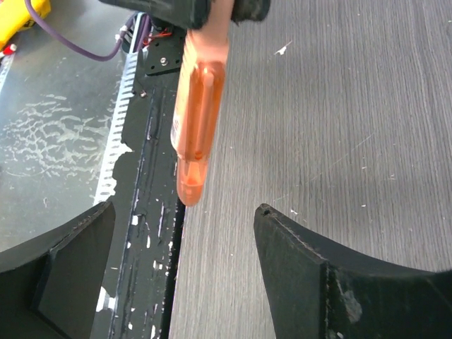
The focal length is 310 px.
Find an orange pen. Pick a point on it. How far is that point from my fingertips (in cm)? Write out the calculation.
Where the fingertips would meet: at (181, 210), depth ~ 14.9 cm
Orange pen: at (207, 40), depth ~ 8.8 cm
Forward = object depth - fingertip depth = 8.8 - 14.9 = -6.1 cm
Right of the fingertips ~ 0.9 cm
Down from the fingertips ~ -5.6 cm
Total distance = sqrt(forward**2 + right**2 + down**2) = sqrt((-6.1)**2 + 0.9**2 + (-5.6)**2) = 8.3 cm
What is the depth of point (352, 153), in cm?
27.7
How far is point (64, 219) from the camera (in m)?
0.415
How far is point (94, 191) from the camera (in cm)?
40.6
